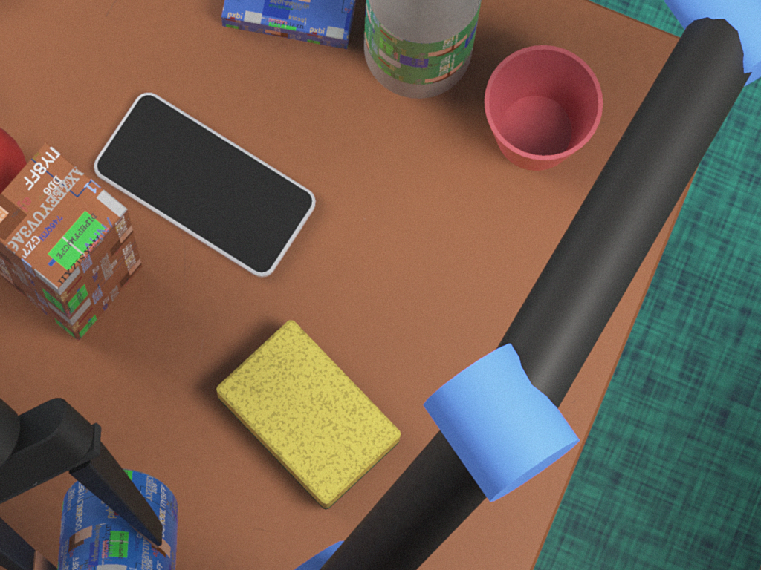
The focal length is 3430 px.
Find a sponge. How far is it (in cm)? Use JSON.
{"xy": [308, 414], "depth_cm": 231.6}
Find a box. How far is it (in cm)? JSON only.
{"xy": [65, 242], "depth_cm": 217.5}
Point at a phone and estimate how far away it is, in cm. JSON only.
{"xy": [204, 185], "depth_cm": 237.1}
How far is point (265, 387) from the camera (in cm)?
231.9
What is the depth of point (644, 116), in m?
1.828
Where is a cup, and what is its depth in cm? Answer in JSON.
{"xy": [542, 106], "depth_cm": 239.1}
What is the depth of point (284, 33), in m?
2.389
